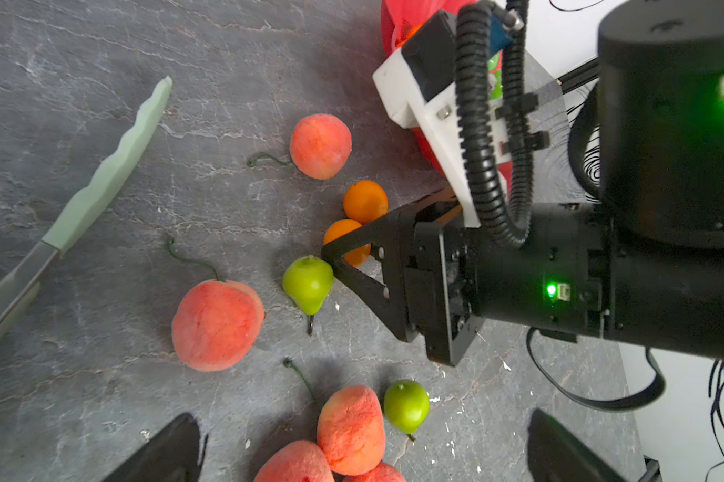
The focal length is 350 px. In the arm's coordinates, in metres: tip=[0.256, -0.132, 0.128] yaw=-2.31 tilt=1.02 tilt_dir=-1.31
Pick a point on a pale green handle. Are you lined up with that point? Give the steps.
Pale green handle: at (110, 168)
Where the gripper would land if lowered vertically: (203, 398)
Gap right in the image ≈ -0.061 m
Gap up in the image ≈ 0.088 m
Image right, in the arm's axes = (cos(yaw), sin(yaw)) = (cos(-2.31), sin(-2.31)) = (-0.674, -0.739)
Image up, in the arm's axes = (-sin(yaw), cos(yaw)) = (0.739, -0.674)
Move = gap right * image right + gap up * image up = -0.061 * (-0.674, -0.739) + 0.088 * (0.739, -0.674) = (0.106, -0.014) m
New position = tip + move = (0.256, -0.132) + (0.106, -0.014) = (0.362, -0.146) m
Distance to move = sqrt(0.106^2 + (-0.014)^2) = 0.107 m
Lined up (within 0.02 m)? 0.107 >= 0.02, so no
